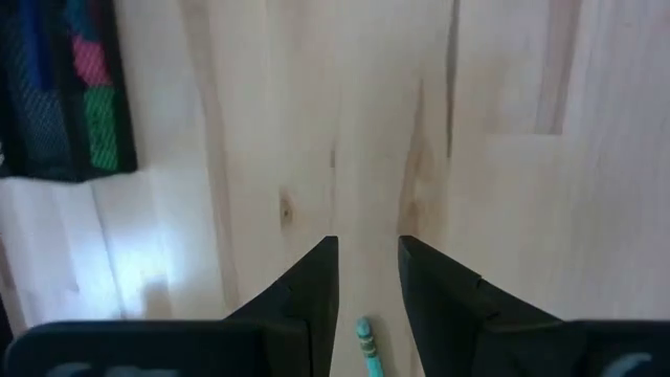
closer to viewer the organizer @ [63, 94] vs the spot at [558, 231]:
The spot at [558, 231].
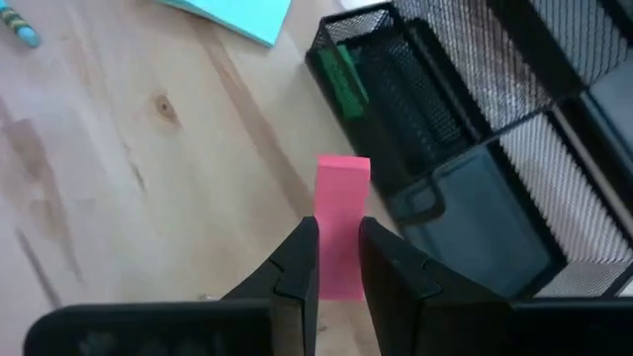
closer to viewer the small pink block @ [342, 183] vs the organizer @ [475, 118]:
The small pink block.
